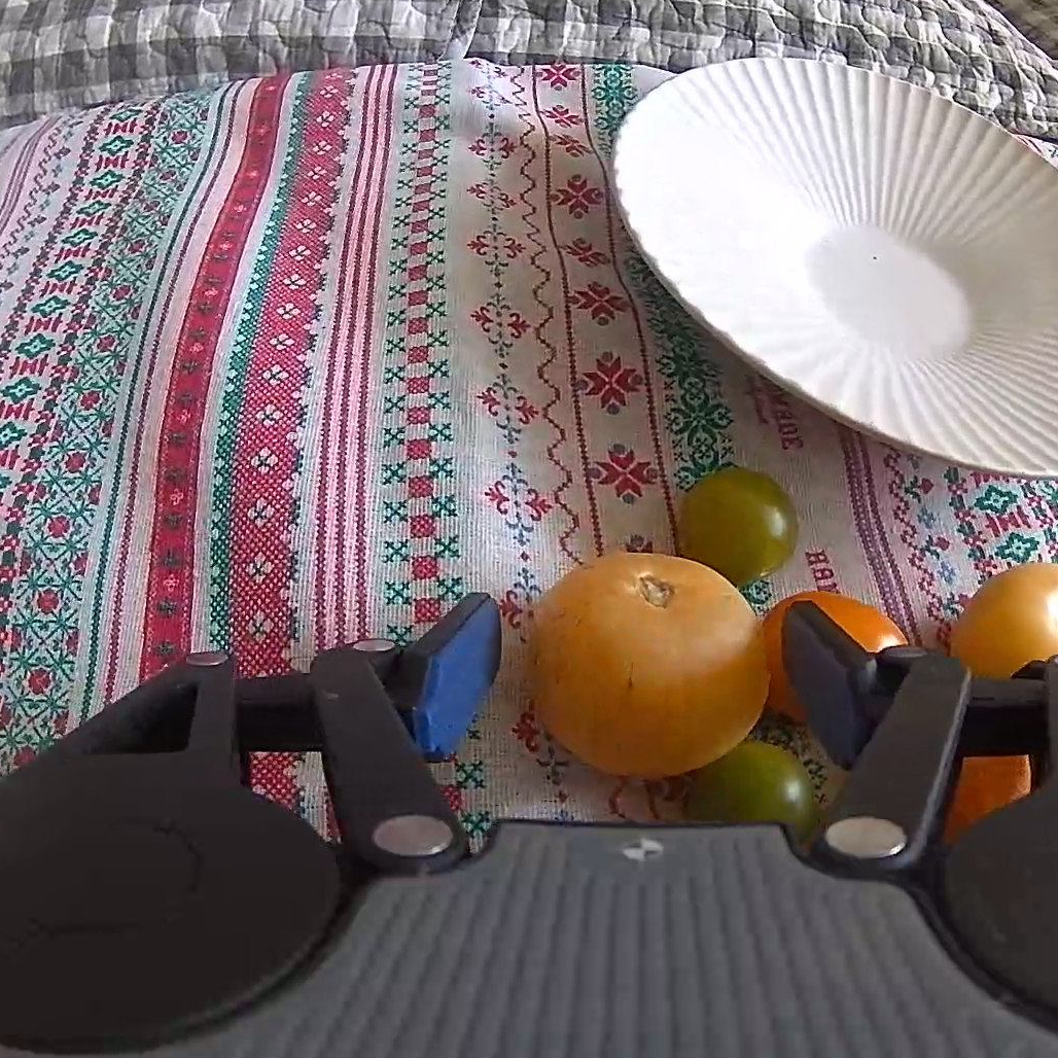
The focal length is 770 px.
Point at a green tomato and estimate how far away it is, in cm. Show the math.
Location: (735, 515)
Endpoints: (685, 494), (791, 552)
Apparent size = sqrt((791 - 685)^2 + (552 - 494)^2) = 121 px
True size: about 3.0 cm
Depth = focal length * true size / apparent size = 770 * 3.0 / 121 = 19.1 cm
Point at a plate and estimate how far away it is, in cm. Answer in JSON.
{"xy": [878, 245], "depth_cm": 28.2}
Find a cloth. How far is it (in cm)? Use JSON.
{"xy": [283, 366], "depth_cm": 20.2}
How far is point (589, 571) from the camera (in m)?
0.156
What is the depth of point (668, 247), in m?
0.212
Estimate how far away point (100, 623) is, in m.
0.152
